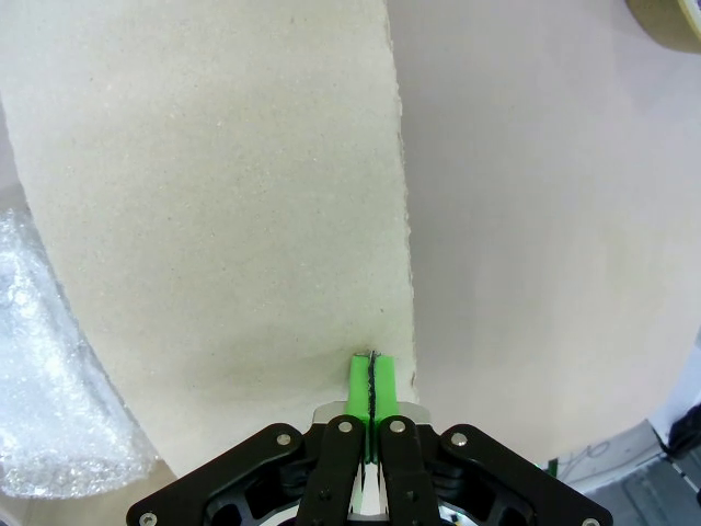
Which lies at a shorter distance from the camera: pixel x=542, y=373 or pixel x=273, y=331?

Pixel x=273, y=331.

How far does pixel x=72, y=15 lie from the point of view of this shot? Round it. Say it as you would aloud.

Seven centimetres.

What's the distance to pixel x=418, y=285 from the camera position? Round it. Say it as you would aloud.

Twenty-four centimetres.

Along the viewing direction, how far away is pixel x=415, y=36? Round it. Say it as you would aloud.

Seventeen centimetres.

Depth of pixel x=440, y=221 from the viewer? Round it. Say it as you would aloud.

Twenty-two centimetres.

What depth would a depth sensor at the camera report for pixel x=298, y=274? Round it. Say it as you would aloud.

Twelve centimetres.

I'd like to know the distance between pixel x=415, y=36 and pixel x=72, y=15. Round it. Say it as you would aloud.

Sixteen centimetres.

